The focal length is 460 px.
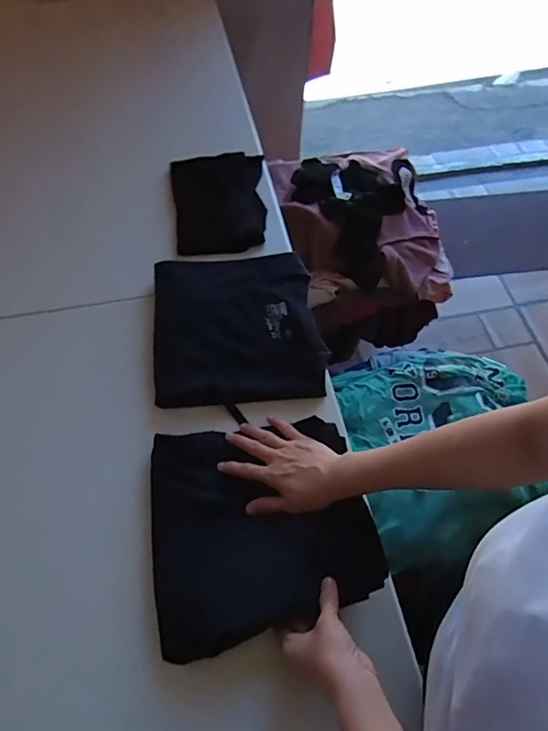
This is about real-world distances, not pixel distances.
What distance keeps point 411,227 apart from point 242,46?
0.697m

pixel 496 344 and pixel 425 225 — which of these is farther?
pixel 496 344

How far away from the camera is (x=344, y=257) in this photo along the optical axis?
1.010 metres

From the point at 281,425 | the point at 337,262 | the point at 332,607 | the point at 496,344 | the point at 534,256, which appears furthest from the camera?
the point at 534,256

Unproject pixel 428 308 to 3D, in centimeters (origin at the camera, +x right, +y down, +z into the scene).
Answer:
(36.5, -13.5, 108.1)

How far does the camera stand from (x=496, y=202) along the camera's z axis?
6.128 feet

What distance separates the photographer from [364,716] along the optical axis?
1.161 feet

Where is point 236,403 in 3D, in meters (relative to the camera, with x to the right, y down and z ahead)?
(-0.047, 0.048, 0.587)

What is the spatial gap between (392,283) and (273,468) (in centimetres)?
66.0

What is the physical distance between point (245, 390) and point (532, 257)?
168.3 centimetres

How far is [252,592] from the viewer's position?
1.533 feet

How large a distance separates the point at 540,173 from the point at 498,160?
18.5 centimetres

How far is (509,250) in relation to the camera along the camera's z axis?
70.96 inches

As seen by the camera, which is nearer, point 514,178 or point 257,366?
point 257,366

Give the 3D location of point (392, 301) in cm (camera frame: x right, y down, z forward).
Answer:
(27.0, -14.7, 104.4)

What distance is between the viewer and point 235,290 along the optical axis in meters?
0.649

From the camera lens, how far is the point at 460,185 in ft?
6.184

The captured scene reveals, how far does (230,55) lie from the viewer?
3.243ft

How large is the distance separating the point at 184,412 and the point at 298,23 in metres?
1.217

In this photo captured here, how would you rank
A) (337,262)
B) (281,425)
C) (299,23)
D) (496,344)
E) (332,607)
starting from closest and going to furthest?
(332,607) < (281,425) < (337,262) < (299,23) < (496,344)

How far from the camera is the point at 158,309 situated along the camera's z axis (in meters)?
0.620

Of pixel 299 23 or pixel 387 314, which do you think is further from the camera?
pixel 299 23

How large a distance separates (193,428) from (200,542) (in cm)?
13.9
